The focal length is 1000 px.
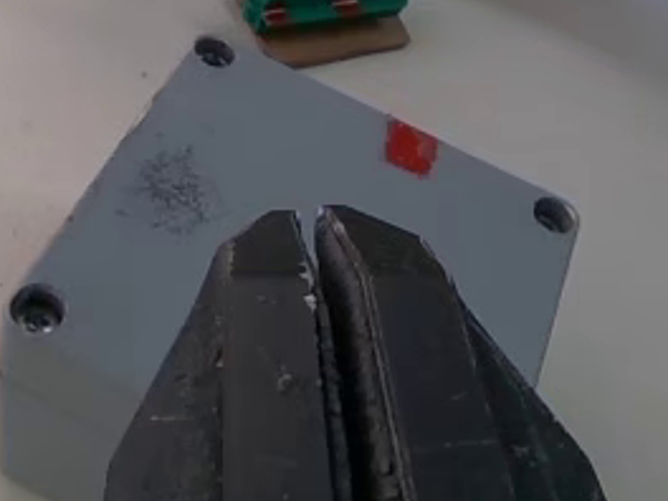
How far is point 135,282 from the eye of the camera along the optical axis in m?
0.151

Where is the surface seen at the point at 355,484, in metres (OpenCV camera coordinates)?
(0.001, 0.015, 0.067)

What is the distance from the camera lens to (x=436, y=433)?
0.066 meters

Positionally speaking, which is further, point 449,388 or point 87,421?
point 87,421

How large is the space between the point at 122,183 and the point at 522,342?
70 millimetres

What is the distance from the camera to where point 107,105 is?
0.236 m

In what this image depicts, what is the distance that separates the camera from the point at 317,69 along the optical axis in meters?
0.262

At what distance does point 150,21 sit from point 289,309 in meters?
0.194

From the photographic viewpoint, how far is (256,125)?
6.94 inches

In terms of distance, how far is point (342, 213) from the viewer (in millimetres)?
88

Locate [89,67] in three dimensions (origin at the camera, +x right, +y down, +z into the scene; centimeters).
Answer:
(-6.0, -4.5, 23.9)

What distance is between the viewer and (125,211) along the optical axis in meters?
0.158

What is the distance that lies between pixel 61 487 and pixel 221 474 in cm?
12.2

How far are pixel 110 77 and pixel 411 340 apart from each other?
0.605 feet

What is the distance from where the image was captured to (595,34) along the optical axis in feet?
1.000

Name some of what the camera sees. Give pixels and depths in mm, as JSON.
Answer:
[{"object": "lid", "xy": [279, 145], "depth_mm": 175}]

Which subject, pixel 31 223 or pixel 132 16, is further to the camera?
pixel 132 16
